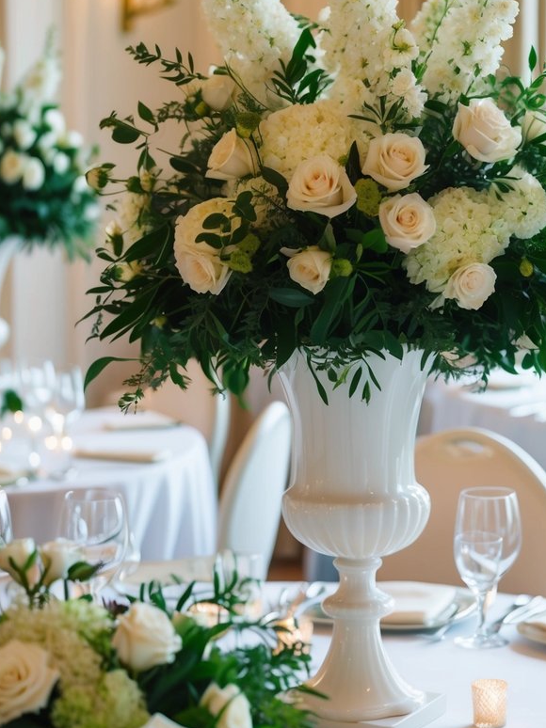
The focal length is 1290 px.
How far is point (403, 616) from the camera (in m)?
2.059
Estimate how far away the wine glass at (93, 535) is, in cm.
178.3
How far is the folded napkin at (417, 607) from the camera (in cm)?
210.5
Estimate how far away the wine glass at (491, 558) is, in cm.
189.6
